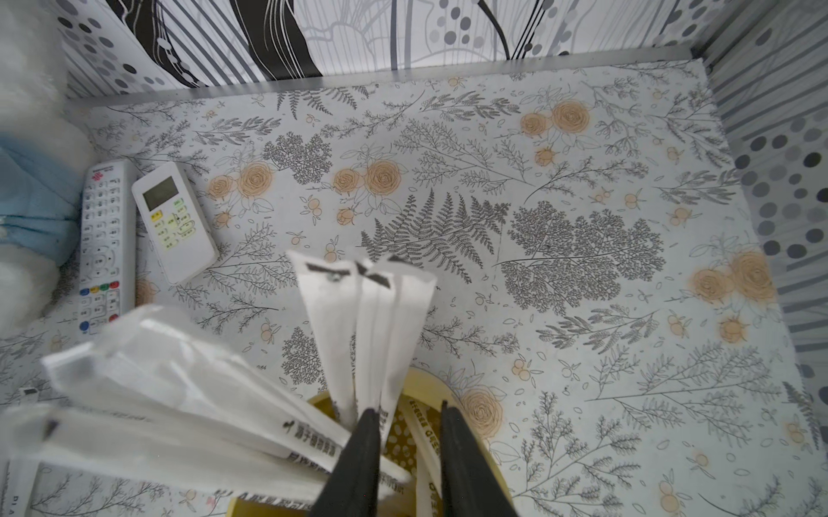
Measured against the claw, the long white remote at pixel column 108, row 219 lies left.
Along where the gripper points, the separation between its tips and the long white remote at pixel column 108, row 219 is 23 centimeters.
